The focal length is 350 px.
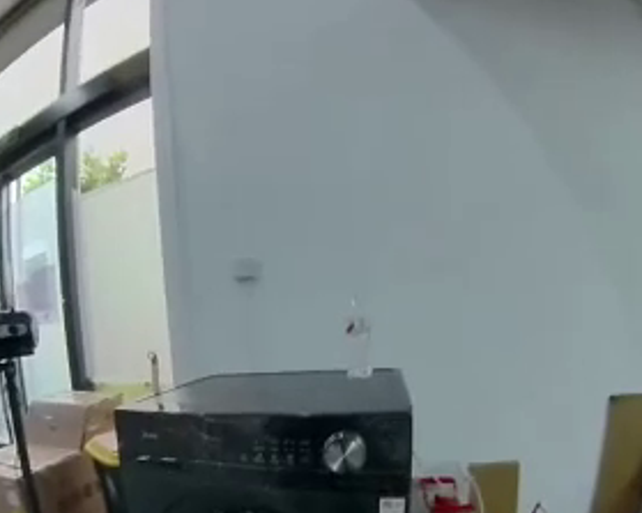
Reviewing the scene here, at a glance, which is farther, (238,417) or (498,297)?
(498,297)

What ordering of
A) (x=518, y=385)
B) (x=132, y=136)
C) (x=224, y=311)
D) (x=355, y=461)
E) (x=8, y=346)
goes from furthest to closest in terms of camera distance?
1. (x=132, y=136)
2. (x=224, y=311)
3. (x=518, y=385)
4. (x=8, y=346)
5. (x=355, y=461)

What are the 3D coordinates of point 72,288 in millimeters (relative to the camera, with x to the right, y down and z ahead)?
(-1647, 128, 1975)

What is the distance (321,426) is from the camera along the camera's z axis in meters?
0.536

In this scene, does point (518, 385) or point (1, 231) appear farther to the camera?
point (1, 231)

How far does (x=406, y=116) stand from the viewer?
1483 millimetres

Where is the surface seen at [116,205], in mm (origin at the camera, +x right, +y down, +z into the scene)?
(-1272, -395, 2049)

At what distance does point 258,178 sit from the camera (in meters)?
1.540

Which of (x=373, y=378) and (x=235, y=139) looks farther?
(x=235, y=139)

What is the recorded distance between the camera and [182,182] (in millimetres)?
1604

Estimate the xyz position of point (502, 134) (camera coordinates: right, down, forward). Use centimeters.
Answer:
(71.1, -49.2, 141.4)

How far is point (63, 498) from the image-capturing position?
1019 millimetres

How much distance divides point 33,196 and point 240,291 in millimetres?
2153

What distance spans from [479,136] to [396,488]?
1.334 m

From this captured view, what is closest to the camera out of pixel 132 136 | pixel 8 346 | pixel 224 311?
pixel 8 346

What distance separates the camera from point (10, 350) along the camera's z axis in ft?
2.675

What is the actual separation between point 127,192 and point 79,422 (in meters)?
1.454

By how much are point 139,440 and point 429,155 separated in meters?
1.397

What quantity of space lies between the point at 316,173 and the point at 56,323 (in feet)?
6.690

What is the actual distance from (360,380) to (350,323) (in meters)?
0.155

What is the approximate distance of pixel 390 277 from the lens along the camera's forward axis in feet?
4.515

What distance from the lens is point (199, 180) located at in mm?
1590

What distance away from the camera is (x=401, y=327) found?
1.332 m
